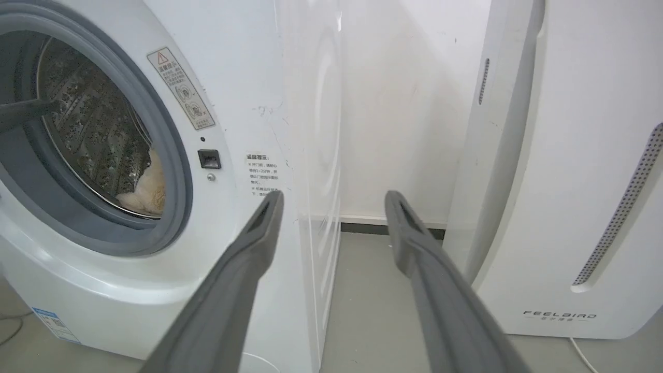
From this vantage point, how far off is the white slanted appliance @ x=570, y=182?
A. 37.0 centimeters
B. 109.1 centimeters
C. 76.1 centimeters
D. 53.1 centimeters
A
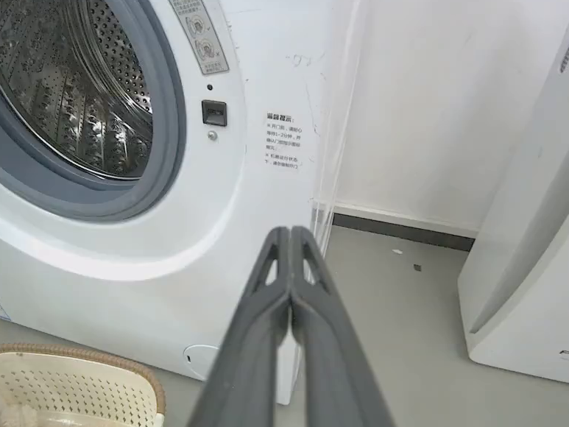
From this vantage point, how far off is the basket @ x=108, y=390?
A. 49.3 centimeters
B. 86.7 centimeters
A
